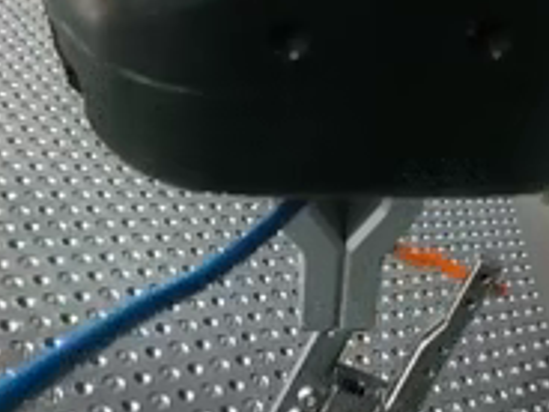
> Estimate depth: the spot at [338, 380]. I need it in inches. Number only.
8.4
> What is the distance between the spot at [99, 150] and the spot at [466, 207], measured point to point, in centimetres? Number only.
30.4
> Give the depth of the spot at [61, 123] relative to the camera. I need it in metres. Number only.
0.564
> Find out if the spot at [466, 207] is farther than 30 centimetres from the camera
Yes
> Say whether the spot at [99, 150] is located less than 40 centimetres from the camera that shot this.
No
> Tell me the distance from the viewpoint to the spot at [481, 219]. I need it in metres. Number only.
0.696
